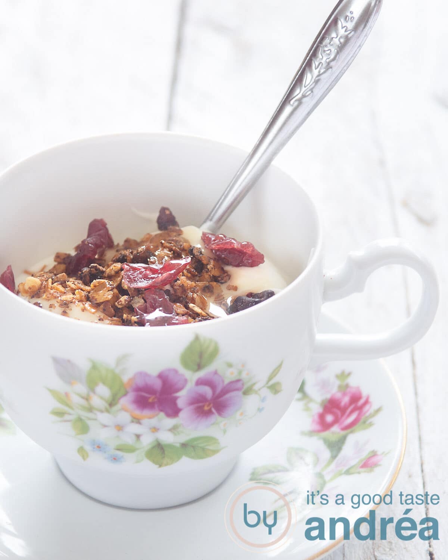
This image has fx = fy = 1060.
how far the dried cranberry @ x=153, y=273 from the teacup handle @ x=357, y=283
Give it in mm.
Answer: 55 mm
Tell me the distance from the camera to the teacup handle @ x=357, y=283. Give it in mm.
Answer: Looks like 276 mm.
how much further back is point x=443, y=437 compared to the teacup base @ x=145, y=484
Give it in mm.
Answer: Around 65 mm deeper.
Is point x=304, y=207 nearer to the camera than point x=434, y=420, or the other way round?
Answer: Closer: point x=304, y=207
For this image, determine the depth of the dried cranberry @ x=153, y=273. Give it in mm.
Answer: 287 mm, roughly.
how far is the teacup base @ x=145, y=484 from point x=129, y=408 in real life
Give it in mm.
Answer: ~35 mm
Give me the range from the camera to point x=129, y=408. Give it in mm.
Answer: Roughly 249 mm.
